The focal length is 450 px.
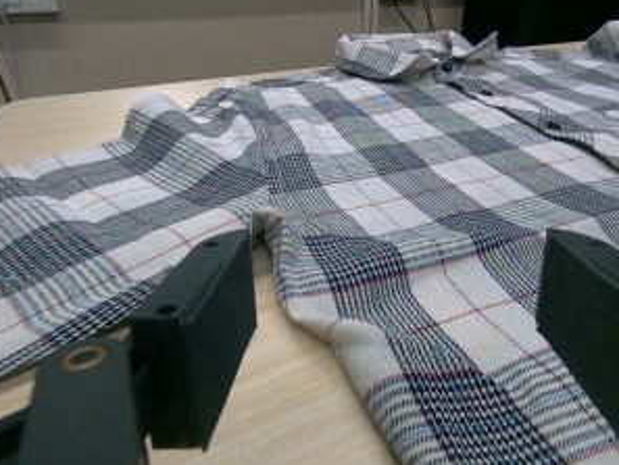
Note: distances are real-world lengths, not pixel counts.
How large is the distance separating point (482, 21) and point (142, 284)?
1712mm

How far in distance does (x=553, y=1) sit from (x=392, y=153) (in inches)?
57.42

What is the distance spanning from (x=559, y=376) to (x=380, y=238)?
9.8cm

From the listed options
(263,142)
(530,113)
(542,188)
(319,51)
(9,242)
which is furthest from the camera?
(319,51)

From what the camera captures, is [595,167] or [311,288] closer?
[311,288]

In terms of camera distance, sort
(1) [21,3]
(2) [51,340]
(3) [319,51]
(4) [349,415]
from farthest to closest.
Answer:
(3) [319,51], (1) [21,3], (2) [51,340], (4) [349,415]

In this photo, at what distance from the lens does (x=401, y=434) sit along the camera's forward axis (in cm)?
13.0

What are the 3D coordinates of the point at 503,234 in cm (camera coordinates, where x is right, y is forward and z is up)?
(9.4, 20.9, -0.1)

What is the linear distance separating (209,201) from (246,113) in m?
0.11

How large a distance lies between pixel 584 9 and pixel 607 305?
1.64 metres

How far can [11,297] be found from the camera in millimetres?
194

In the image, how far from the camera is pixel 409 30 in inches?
67.11

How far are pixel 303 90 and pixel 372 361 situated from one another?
0.31 m

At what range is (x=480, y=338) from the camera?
0.16 meters

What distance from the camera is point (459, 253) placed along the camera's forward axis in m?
0.20

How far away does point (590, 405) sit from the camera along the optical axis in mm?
136

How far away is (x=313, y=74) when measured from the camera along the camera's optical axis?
0.46 meters

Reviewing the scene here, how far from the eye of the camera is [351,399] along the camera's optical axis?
14.9 centimetres

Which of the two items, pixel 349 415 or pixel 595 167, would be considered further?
pixel 595 167

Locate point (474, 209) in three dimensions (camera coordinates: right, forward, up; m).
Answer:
(0.090, 0.237, 0.012)

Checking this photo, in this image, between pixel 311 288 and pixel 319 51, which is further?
pixel 319 51

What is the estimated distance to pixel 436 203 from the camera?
24.4 cm

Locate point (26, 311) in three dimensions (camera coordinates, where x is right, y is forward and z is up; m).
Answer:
(-0.108, 0.186, -0.030)
